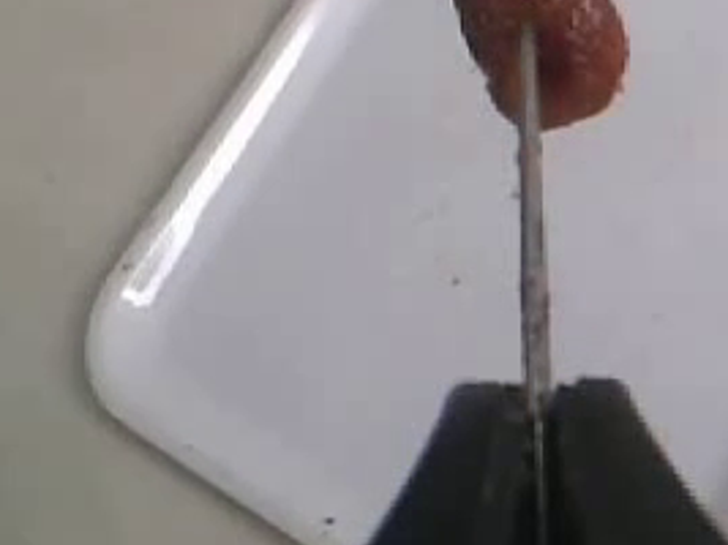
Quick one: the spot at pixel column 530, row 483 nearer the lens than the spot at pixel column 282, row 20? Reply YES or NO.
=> YES
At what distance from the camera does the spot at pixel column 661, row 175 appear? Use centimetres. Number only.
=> 33.3
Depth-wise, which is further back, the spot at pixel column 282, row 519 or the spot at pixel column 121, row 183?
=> spot at pixel column 121, row 183
